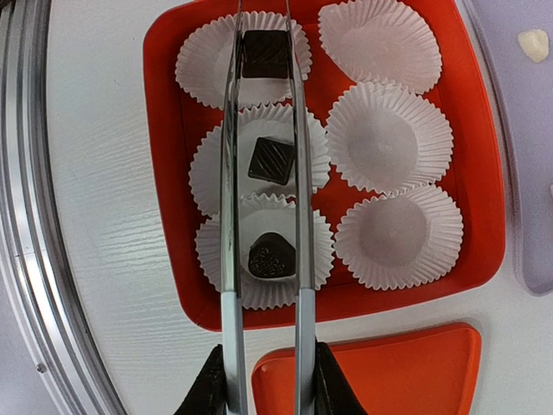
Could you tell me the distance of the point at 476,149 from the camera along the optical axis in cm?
14.4

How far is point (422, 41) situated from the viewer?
16.1 centimetres

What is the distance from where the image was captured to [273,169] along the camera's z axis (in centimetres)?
18.1

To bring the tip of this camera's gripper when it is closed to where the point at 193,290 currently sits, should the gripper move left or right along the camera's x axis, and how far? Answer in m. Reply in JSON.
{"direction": "left", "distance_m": 0.043}

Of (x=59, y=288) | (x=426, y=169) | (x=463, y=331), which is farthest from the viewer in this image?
(x=59, y=288)

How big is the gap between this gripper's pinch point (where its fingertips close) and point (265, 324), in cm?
5.3

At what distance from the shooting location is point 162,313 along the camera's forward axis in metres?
0.21

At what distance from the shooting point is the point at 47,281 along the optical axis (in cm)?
21.1

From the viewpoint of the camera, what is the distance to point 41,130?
0.21 metres

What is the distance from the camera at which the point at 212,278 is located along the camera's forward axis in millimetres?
177

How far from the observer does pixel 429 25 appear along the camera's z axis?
6.10 inches

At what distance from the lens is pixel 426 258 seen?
178mm

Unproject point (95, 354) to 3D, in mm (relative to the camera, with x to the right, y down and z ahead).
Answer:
(-162, 137, 220)

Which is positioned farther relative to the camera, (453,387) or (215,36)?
(453,387)

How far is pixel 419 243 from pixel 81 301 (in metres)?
0.28

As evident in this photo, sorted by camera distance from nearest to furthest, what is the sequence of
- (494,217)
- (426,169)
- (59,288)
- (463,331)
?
(494,217), (426,169), (463,331), (59,288)

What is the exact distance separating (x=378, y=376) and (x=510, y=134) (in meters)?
0.22

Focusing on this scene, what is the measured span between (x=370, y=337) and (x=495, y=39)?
261mm

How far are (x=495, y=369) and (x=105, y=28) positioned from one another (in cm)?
46.4

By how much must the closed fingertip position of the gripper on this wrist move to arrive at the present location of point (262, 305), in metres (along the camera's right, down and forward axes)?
(-0.004, 0.006, 0.078)

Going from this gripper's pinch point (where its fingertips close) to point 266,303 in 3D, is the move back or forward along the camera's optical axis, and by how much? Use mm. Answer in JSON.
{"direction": "forward", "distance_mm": 81}

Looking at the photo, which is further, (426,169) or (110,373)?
(110,373)

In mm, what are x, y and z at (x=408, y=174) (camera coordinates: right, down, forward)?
(86, -21, 171)

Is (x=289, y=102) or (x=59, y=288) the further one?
(x=59, y=288)

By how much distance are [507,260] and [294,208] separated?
0.18m

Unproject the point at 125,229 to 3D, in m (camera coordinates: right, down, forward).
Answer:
(-0.111, 0.017, 0.210)

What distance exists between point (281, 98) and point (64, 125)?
0.624 feet
